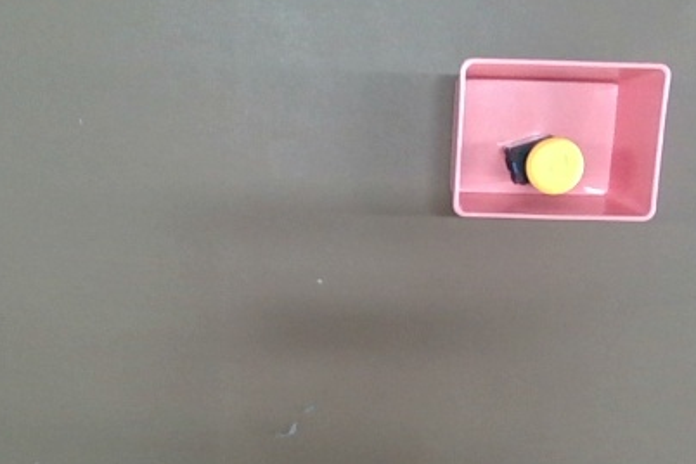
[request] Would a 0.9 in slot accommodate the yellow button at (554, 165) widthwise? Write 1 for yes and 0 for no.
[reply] 0
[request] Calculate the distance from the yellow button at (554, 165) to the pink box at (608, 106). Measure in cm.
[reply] The distance from the yellow button at (554, 165) to the pink box at (608, 106) is 11.7 cm.
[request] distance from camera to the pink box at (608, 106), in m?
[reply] The pink box at (608, 106) appears at a camera distance of 0.531 m.
